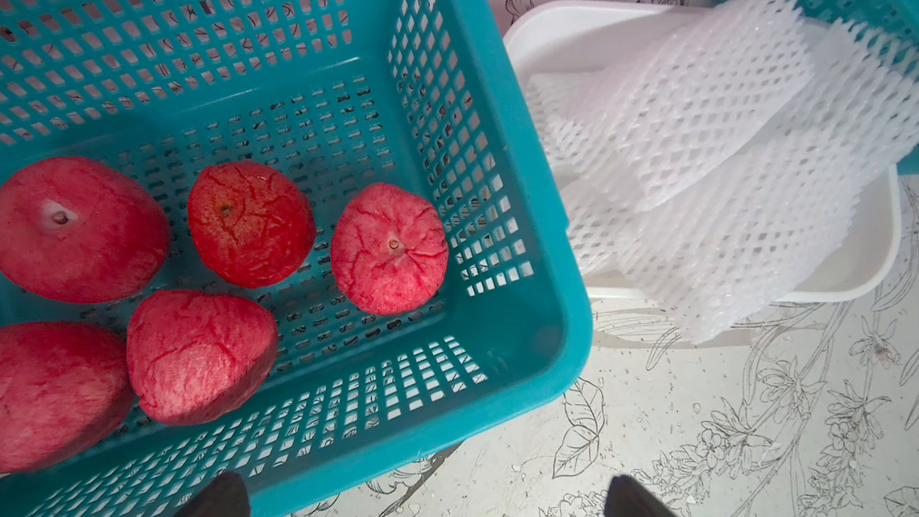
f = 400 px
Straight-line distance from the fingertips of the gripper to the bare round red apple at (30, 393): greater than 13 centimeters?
Yes.
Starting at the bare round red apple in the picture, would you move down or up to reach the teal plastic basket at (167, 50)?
Up.
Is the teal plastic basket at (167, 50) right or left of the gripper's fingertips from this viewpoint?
Left.
